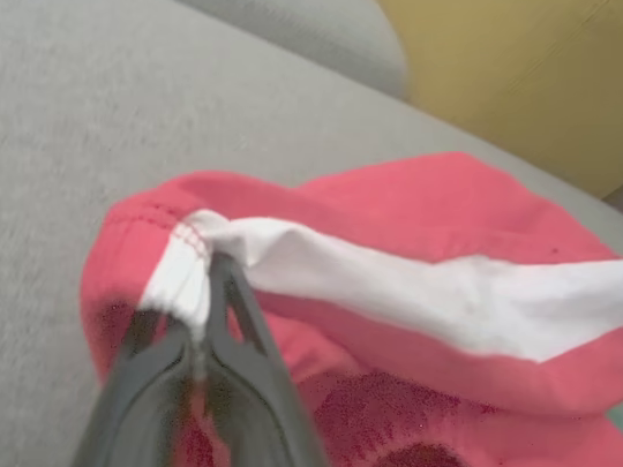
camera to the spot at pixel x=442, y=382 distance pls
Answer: 15.3 centimeters.
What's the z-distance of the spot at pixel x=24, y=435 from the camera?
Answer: 13.1 centimeters.
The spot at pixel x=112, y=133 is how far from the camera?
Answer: 21.8 centimeters.
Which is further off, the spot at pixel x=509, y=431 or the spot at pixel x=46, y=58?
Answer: The spot at pixel x=46, y=58.
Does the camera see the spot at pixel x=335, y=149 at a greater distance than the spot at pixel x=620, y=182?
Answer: No.
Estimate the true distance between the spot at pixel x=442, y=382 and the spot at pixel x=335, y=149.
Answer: 19.0 centimeters.
